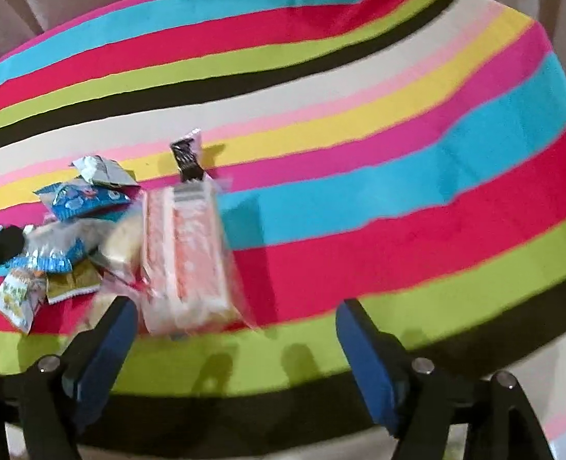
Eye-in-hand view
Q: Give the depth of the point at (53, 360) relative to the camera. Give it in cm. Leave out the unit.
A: 6.3
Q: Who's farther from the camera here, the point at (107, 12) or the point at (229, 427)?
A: point at (107, 12)
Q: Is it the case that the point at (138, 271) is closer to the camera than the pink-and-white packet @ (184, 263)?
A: No
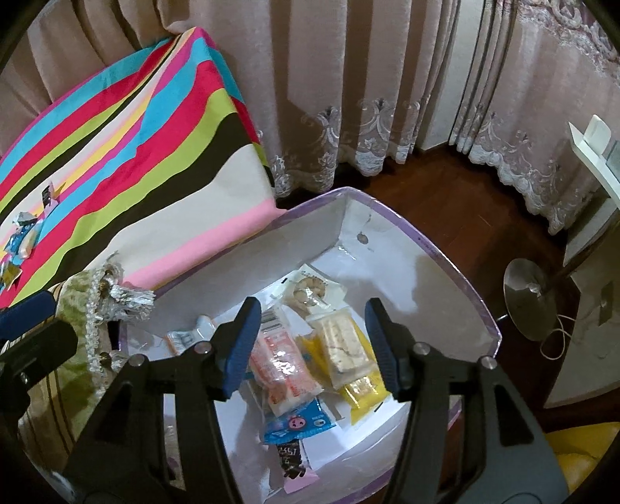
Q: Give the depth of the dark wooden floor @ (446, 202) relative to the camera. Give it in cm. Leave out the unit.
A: 107.8
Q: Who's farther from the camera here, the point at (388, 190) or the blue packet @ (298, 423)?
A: point at (388, 190)
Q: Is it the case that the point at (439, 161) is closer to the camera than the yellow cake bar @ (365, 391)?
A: No
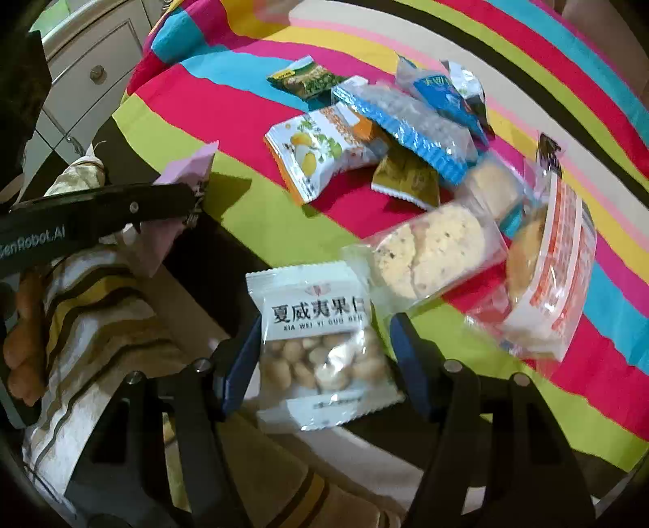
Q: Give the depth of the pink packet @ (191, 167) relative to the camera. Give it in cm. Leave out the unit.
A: 12.0
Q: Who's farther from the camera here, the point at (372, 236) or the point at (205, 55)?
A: point at (205, 55)
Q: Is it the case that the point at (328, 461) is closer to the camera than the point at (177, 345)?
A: Yes
